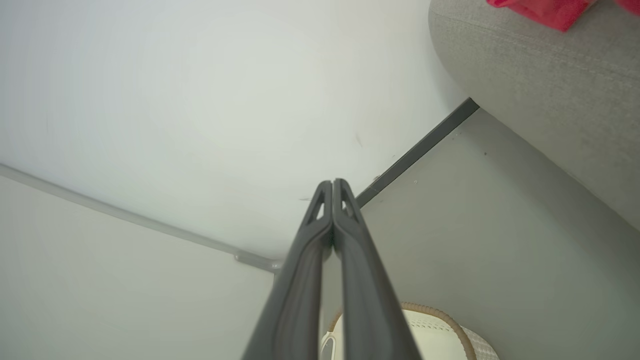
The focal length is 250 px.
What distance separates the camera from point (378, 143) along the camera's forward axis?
0.66 metres

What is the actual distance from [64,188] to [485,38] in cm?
102.0

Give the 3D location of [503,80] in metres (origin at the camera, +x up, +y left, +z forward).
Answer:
(0.110, -0.210, 0.277)

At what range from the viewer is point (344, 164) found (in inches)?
27.57

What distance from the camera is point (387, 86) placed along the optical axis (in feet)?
1.84

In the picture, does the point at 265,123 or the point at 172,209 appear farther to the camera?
the point at 172,209

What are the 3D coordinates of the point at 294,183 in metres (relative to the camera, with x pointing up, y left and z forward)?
(-0.017, 0.072, 0.734)

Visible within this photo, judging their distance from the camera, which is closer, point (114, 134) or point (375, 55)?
point (375, 55)

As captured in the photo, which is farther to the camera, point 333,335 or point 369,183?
point 369,183

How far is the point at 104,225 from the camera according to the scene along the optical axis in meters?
0.69

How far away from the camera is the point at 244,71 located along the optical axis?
1.700ft

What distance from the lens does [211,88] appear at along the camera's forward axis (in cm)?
53.7

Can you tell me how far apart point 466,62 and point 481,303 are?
16.04 inches

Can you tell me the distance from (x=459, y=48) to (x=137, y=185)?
82.7 centimetres

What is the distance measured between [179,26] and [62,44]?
0.790 ft

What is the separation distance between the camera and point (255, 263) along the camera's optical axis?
35.67 inches

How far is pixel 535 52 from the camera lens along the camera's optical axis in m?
0.21

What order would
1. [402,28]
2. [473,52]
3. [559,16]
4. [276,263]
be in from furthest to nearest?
[276,263] → [402,28] → [473,52] → [559,16]

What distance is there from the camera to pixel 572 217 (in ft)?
1.25

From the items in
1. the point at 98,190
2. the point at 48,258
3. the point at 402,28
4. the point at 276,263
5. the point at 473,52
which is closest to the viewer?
the point at 473,52

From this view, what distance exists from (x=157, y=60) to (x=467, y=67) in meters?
0.56

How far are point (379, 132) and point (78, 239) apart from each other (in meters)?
0.84

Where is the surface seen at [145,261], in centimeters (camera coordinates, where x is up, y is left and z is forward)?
(-24.4, 50.1, 70.2)
